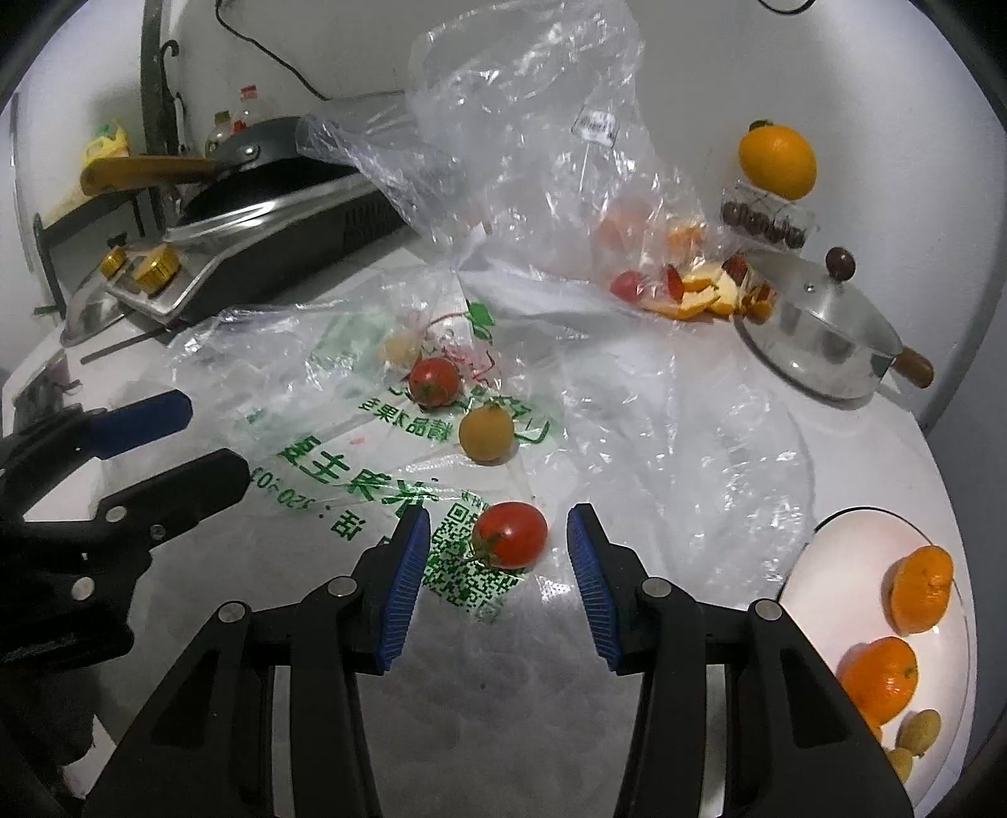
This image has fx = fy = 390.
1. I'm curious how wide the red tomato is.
3 centimetres.
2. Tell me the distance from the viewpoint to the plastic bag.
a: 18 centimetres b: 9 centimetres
a
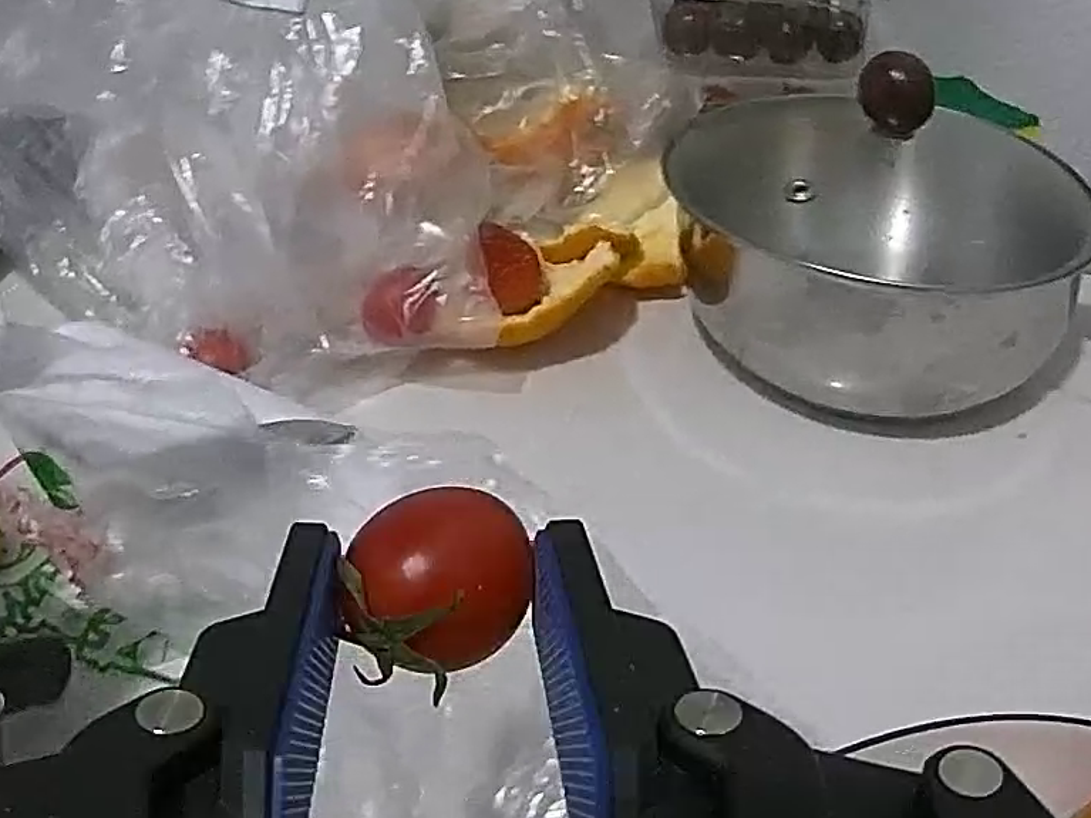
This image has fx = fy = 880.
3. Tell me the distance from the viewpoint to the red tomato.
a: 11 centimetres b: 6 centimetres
a
